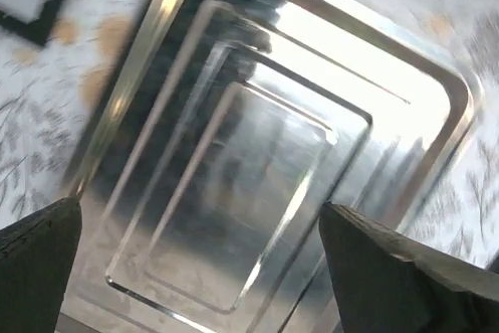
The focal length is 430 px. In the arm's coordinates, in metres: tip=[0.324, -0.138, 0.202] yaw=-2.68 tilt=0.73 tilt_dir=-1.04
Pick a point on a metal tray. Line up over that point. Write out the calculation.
Metal tray: at (280, 108)
Spot straight below the gripper: (219, 148)
Offset right in the image ≈ 0.047 m
Offset up in the image ≈ 0.032 m
Image right, in the arm's axes = (cos(yaw), sin(yaw)) = (cos(-2.68), sin(-2.68)) = (-0.895, -0.445)
Image up, in the arm's axes = (-sin(yaw), cos(yaw)) = (0.445, -0.895)
Move = offset right · image right + offset up · image up = 0.047 · (-0.895, -0.445) + 0.032 · (0.445, -0.895) = (-0.028, -0.050) m
Goal = tip + move = (0.324, -0.138) + (-0.028, -0.050) = (0.296, -0.188) m
Distance to move = √((-0.028)² + (-0.050)²) = 0.057 m
Lined up already (within 0.02 m)? 0.057 ≥ 0.02, so no
